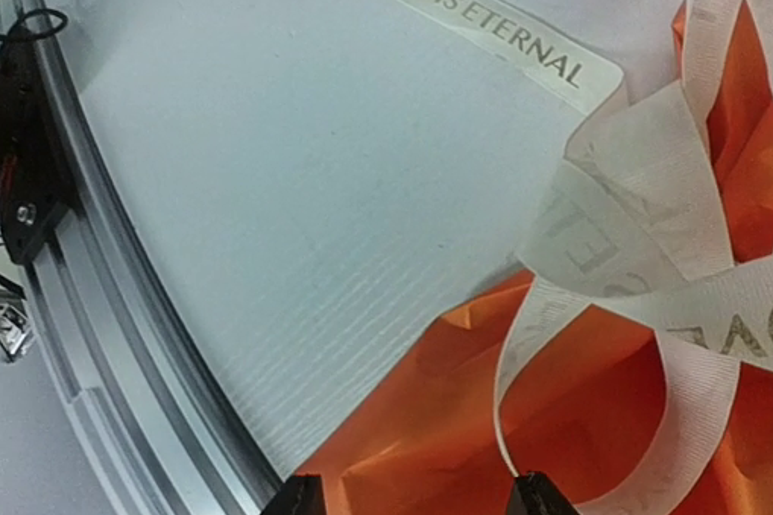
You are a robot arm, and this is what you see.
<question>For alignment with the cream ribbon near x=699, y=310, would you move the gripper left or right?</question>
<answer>Right.</answer>
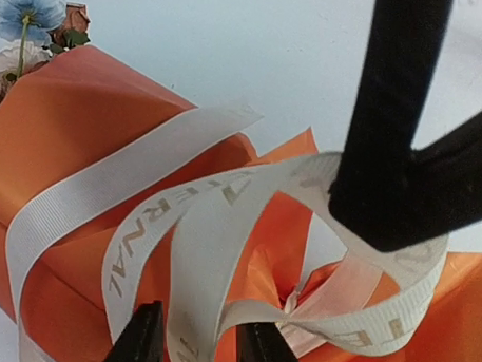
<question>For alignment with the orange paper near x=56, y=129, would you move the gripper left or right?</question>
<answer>Left.</answer>
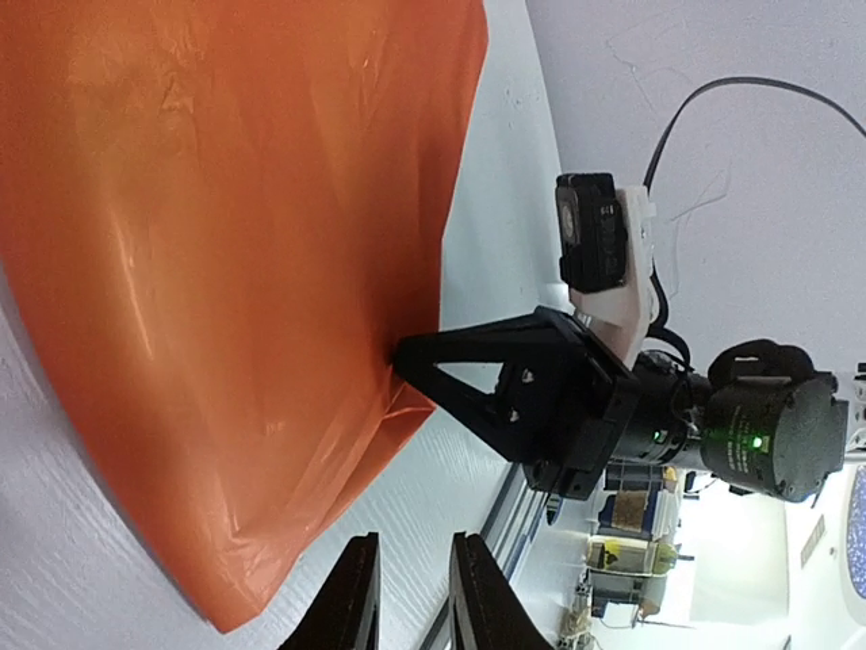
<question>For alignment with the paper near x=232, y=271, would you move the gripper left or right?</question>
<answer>Left.</answer>
